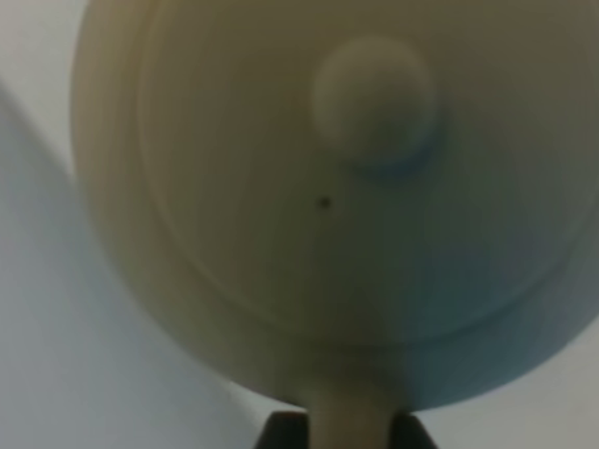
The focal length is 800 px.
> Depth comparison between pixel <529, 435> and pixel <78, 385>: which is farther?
pixel <78, 385>
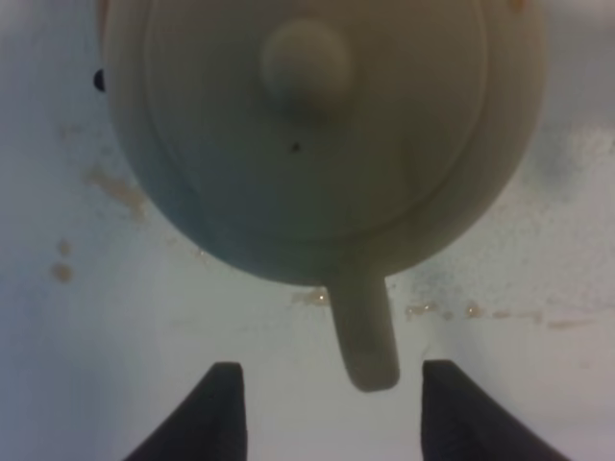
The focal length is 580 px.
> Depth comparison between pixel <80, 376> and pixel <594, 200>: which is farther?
pixel <80, 376>
